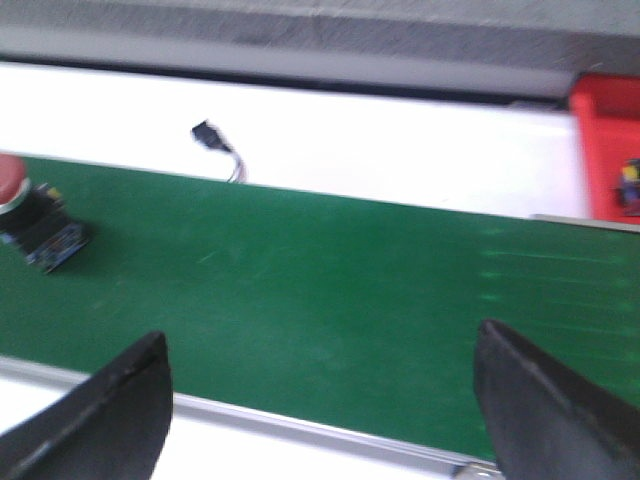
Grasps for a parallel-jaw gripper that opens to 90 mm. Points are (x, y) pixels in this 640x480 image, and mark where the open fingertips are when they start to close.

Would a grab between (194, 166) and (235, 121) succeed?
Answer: Yes

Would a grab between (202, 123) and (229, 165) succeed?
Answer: No

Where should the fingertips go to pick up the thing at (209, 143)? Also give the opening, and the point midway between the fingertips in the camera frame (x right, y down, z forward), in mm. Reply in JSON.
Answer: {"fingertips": [[192, 156], [228, 129]], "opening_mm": 43, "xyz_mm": [-103, -78, 446]}

